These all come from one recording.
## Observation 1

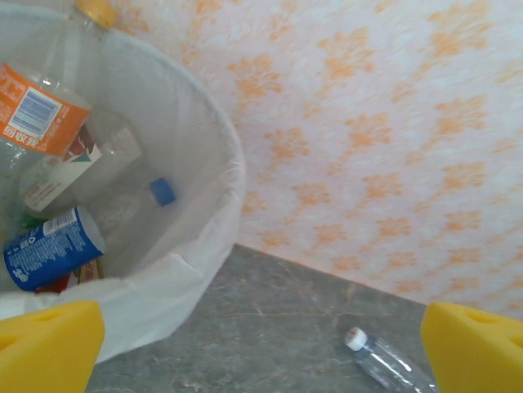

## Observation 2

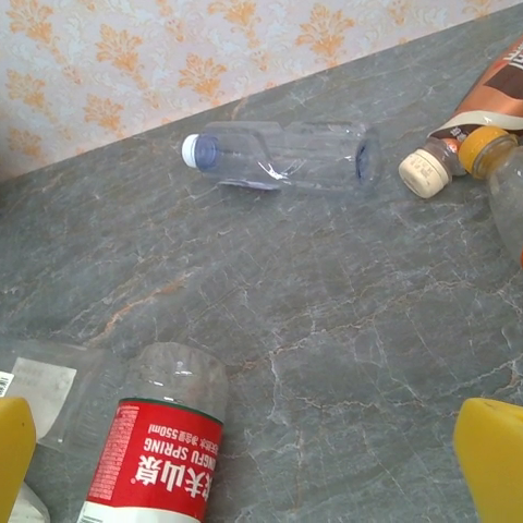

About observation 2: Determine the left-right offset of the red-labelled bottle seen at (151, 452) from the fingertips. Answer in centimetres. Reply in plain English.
To be in line with the red-labelled bottle seen at (151, 452), the fingertips should slide 4.8 centimeters to the left.
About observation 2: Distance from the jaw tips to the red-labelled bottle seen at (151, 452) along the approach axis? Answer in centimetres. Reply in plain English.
The approach-axis offset between the TCP and the red-labelled bottle seen at (151, 452) is 8.5 centimeters.
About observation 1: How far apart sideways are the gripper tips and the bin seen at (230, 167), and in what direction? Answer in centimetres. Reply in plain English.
Compared with the fingertips, the bin seen at (230, 167) sits off to the side by 2.4 centimeters to the left.
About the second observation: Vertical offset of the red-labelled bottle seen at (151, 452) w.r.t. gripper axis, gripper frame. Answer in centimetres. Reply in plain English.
The up/down move of the end effector in its own frame that lines it up with the red-labelled bottle seen at (151, 452) is 11.5 centimeters down.
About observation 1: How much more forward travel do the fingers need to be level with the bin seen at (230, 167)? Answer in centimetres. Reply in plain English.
The fingertips would come level with the bin seen at (230, 167) after a forward move of 16.5 centimeters.
